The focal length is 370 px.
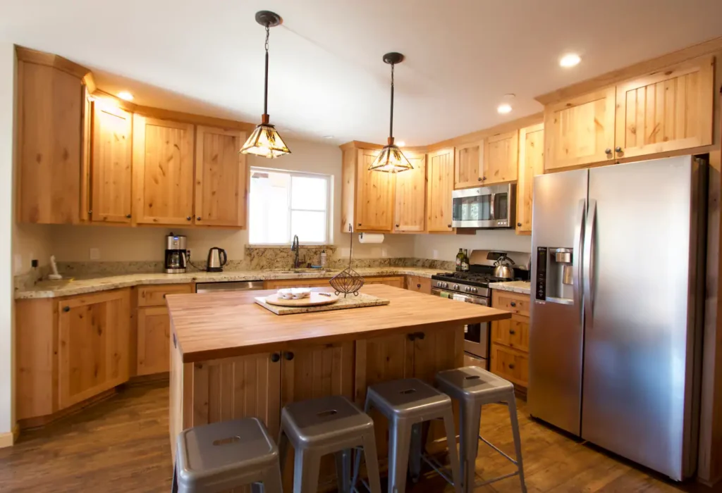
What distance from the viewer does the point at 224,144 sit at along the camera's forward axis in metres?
3.77

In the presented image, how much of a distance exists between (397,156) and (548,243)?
1279 mm

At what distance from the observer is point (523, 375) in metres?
3.12

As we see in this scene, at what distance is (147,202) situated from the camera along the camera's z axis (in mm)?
3410

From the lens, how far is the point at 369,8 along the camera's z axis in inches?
73.7

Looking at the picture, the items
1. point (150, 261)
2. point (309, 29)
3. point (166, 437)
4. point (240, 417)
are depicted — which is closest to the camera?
point (240, 417)

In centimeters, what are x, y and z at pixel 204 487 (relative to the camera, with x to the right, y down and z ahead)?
(-49, 75, 115)

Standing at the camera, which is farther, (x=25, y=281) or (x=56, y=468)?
(x=25, y=281)

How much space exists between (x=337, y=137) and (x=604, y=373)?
3.40 meters

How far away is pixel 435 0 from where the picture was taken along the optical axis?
5.91ft

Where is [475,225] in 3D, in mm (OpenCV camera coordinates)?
(1212, -220, 3902)

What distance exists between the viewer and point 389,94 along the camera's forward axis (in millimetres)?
2992

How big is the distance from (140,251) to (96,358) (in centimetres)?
117

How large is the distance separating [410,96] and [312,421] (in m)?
2.53

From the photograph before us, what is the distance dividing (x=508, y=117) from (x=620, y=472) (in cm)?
287

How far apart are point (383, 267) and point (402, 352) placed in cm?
300

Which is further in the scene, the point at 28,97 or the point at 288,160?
the point at 288,160

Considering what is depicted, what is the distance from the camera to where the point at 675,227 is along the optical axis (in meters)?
2.02

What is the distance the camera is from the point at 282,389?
1741mm

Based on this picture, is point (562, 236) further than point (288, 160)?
No

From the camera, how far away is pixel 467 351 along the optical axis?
11.9 feet

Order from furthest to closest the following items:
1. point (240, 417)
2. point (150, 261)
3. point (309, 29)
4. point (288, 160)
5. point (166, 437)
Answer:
point (288, 160) → point (150, 261) → point (166, 437) → point (309, 29) → point (240, 417)

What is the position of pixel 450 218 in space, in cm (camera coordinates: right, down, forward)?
(103, -32, 428)
